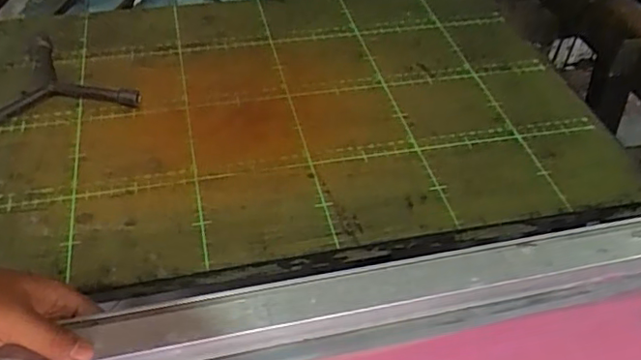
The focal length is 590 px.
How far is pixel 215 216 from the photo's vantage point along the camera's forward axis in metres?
0.479

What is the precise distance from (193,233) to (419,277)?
0.590ft

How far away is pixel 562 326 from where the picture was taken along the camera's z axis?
0.420 m

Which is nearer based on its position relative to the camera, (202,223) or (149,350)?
(149,350)

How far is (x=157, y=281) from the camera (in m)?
0.437

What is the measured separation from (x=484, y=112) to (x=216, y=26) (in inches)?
12.36

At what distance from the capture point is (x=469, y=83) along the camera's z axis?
614mm

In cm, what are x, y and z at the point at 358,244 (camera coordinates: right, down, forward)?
(2.9, 5.0, 46.1)

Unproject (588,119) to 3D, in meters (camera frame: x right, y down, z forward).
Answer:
(0.258, -0.058, 0.571)

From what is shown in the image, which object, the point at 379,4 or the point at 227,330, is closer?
the point at 227,330

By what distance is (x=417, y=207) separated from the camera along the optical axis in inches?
19.19

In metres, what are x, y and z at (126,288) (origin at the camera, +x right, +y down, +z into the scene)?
(-0.145, 0.081, 0.434)

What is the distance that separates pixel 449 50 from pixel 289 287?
348 millimetres

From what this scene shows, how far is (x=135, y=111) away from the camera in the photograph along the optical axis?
56.0cm

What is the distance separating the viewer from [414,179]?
509mm

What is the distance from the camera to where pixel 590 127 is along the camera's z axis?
0.572 meters

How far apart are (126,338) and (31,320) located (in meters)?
0.058

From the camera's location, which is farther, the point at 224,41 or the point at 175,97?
the point at 224,41

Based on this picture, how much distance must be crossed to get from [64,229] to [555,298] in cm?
38.0

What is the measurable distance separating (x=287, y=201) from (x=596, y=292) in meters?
0.245

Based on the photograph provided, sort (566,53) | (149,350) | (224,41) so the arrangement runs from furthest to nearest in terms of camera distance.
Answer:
(566,53), (224,41), (149,350)

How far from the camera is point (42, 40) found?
2.045 feet

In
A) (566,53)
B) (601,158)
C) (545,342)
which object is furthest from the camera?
(566,53)
